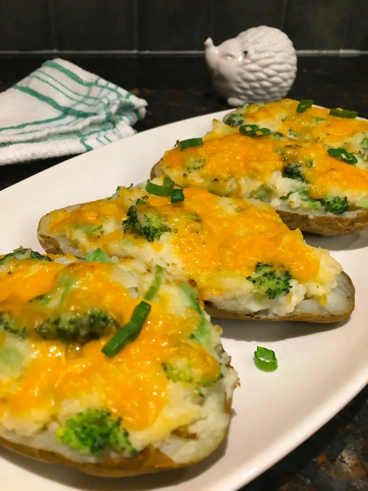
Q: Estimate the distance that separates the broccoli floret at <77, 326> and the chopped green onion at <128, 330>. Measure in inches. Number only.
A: 0.6
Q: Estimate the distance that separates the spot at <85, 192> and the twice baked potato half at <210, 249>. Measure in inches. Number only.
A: 3.5
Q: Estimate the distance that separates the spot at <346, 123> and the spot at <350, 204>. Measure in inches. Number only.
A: 2.6
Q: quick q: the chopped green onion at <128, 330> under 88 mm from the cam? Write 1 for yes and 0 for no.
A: 0
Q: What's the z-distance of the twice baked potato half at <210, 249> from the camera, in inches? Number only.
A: 10.3
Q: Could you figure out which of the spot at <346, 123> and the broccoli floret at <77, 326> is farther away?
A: spot at <346, 123>
